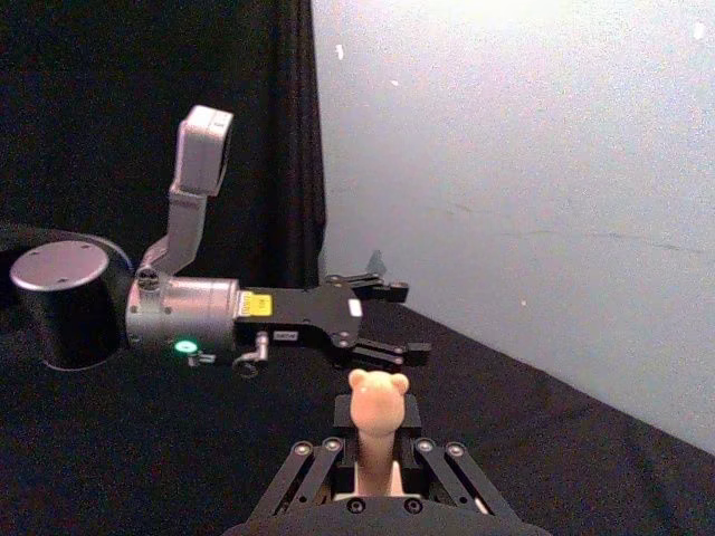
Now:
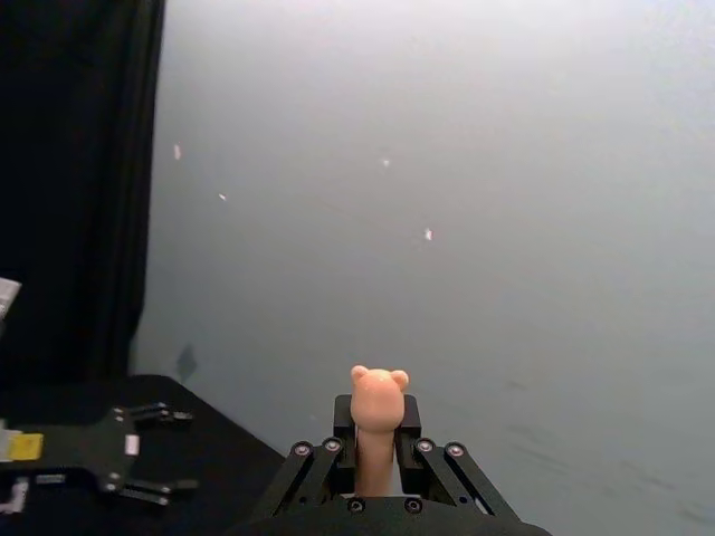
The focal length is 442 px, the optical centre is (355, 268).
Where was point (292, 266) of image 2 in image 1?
[486, 136]
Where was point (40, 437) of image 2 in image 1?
[270, 297]
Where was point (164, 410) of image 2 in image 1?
[378, 280]
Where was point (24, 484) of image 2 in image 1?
[264, 337]
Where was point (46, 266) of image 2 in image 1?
[239, 189]
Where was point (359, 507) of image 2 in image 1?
on the gripper
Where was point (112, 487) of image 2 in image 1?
[345, 344]
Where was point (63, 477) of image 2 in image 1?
[295, 334]
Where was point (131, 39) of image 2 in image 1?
out of view
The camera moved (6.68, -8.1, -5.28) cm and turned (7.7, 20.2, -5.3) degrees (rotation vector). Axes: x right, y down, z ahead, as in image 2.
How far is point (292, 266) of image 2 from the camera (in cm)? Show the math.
Match in image 1: (486, 136)
Lens distortion: small
With the camera's turn undone = (486, 136) rotated by (-7.7, -20.2, 5.3) degrees = (333, 208)
Parallax in y = 208 - 266 = -58 px
Pixels from centre = 208 - 268 = -60 px
Depth = (focal length * move down - pixels from centre * move ahead) / parallax = (442 * (-8.1) - (-60) * (-5.28)) / (-58) = (-3580.2 - 316.8) / (-58) = -3897 / (-58) = 67.2 cm
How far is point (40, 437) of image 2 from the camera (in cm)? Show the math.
Match in image 1: (270, 297)
Lens distortion: small
With the camera's turn undone = (270, 297) rotated by (-7.7, -20.2, 5.3) degrees = (79, 350)
Parallax in y = 350 - 437 = -87 px
Pixels from centre = 350 - 268 = 82 px
Depth = (focal length * move down - pixels from centre * move ahead) / parallax = (442 * (-8.1) - 82 * (-5.28)) / (-87) = (-3580.2 - (-432.96)) / (-87) = -3147.24 / (-87) = 36.2 cm
